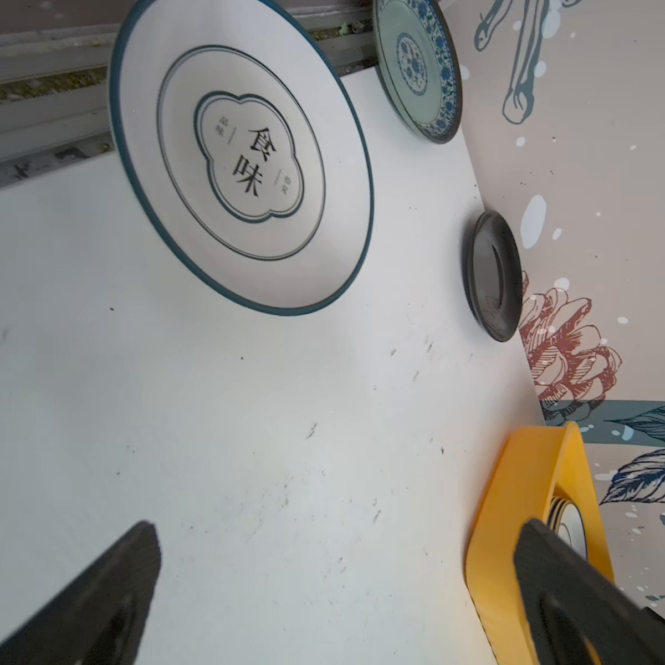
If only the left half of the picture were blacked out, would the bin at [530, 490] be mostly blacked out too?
no
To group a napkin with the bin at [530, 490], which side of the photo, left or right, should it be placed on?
right
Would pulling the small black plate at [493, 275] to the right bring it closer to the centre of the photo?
no
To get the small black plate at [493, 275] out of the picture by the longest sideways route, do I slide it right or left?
left
